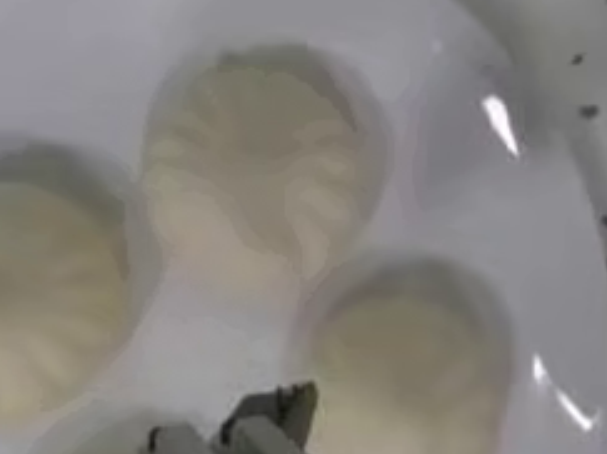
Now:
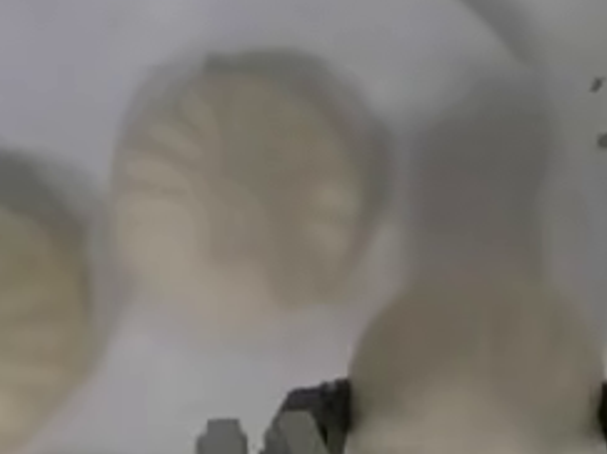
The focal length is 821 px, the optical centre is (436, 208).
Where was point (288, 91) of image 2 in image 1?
[294, 78]
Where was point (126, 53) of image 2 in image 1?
[150, 51]
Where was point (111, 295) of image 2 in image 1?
[146, 265]
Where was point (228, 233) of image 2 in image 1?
[246, 207]
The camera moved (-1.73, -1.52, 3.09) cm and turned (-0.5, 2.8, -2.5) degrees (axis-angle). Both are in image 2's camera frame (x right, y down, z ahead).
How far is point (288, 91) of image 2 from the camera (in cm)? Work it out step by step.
Match in image 1: (294, 78)
Lens distortion: small
Corrected for the turn = (294, 78) rotated by (0.5, -2.8, 2.5) degrees = (258, 62)
Shift in x = 258 - 288 = -30 px
Pixels from centre = 258 - 436 = -178 px
Depth = (focal length · move right - pixels from centre · move ahead) / shift = (821 · (-1.73) - (-178) · 3.09) / (-30) = (-1420.33 - (-550.02)) / (-30) = -870.31 / (-30) = 29.0 cm
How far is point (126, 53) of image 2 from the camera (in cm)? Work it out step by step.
Match in image 1: (150, 51)
Lens distortion: small
Corrected for the turn = (150, 51) rotated by (0.5, -2.8, 2.5) degrees = (111, 27)
Shift in y = 27 - 53 = -26 px
Pixels from centre = 27 - 208 = -181 px
Depth = (focal length · move down - pixels from centre · move ahead) / shift = (821 · (-1.52) - (-181) · 3.09) / (-26) = (-1247.92 - (-559.29)) / (-26) = -688.63 / (-26) = 26.5 cm
